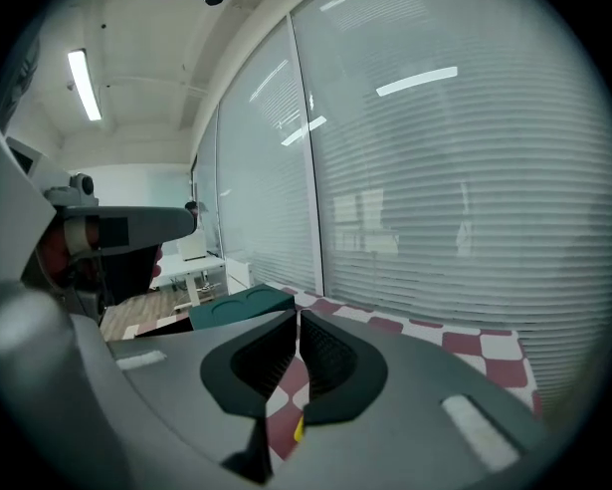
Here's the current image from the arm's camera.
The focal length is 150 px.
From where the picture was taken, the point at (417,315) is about 30.4 centimetres away.
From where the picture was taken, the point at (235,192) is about 86.2 centimetres away.
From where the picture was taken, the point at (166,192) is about 207.0 centimetres away.
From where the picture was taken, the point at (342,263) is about 43.5 centimetres away.
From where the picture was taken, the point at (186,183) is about 230.8 centimetres away.
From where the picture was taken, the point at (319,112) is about 38.3 centimetres away.
